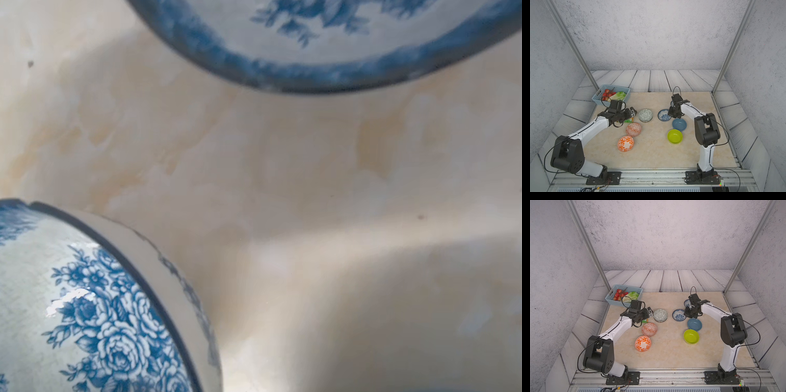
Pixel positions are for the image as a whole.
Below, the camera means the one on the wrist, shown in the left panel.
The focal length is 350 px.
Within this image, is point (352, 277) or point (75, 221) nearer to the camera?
point (75, 221)

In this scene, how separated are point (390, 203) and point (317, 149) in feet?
0.10

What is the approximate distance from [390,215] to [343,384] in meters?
0.07

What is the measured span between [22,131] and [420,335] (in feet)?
0.63

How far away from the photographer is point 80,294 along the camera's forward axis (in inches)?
4.85

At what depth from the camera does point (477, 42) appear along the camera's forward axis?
85mm

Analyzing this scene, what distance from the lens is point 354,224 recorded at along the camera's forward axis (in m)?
0.14

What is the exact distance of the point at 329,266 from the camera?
13.9 centimetres

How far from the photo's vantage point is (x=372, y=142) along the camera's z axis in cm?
13.0

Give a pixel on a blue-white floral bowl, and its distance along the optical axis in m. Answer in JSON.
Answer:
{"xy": [81, 355], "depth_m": 0.127}

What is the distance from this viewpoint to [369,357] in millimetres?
141

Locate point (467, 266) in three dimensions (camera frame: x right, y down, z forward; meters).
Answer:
(0.068, 0.023, 0.131)

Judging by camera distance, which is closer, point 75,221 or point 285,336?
point 75,221

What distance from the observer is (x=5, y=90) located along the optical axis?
15.5cm

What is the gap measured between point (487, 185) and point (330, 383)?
3.44 inches

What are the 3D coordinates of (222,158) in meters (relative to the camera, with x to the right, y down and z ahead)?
(-0.016, -0.013, 0.140)

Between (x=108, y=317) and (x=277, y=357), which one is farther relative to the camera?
(x=277, y=357)

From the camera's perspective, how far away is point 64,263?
117 millimetres
